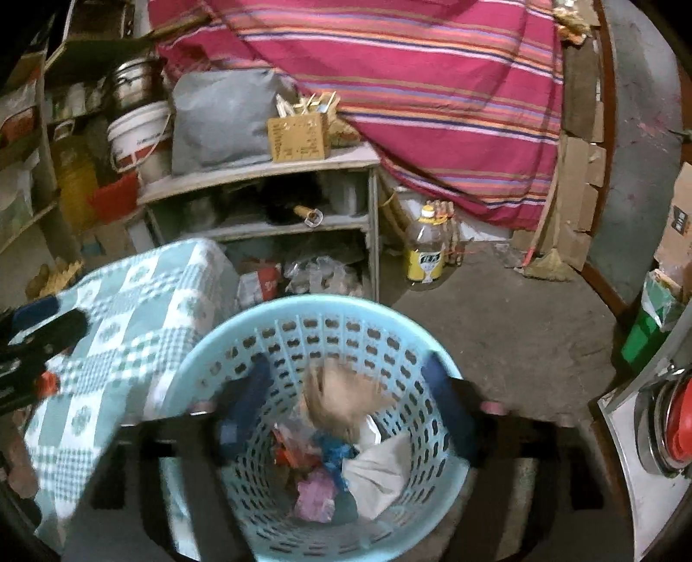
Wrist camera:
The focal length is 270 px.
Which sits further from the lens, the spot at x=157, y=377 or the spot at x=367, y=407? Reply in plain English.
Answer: The spot at x=367, y=407 is the farther one.
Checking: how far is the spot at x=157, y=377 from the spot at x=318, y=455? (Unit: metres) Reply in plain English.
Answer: Roughly 0.213 meters.
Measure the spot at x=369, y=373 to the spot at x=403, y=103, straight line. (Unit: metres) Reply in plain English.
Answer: Roughly 0.934 meters in a straight line.
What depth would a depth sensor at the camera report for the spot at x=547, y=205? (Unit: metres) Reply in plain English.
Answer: Estimated at 0.986 meters.
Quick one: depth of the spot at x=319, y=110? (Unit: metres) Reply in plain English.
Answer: Around 0.607 meters.
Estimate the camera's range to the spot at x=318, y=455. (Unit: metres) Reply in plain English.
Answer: Roughly 0.284 meters.
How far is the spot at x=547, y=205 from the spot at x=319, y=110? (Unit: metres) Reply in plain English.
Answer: Approximately 1.119 meters.
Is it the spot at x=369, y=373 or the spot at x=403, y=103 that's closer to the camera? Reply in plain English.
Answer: Looks like the spot at x=369, y=373.
